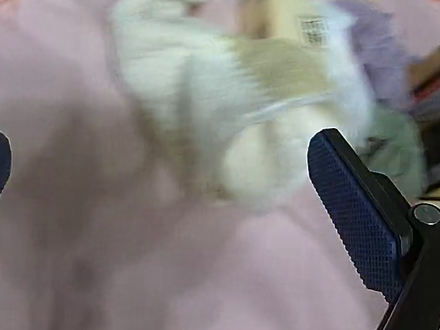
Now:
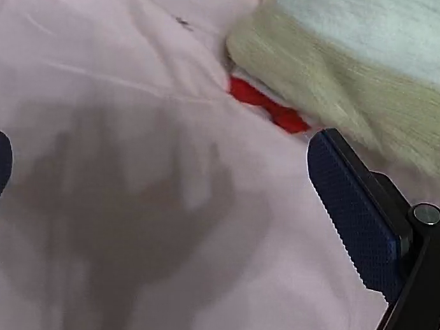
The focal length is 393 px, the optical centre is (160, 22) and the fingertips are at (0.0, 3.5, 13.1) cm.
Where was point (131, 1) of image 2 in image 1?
[108, 38]
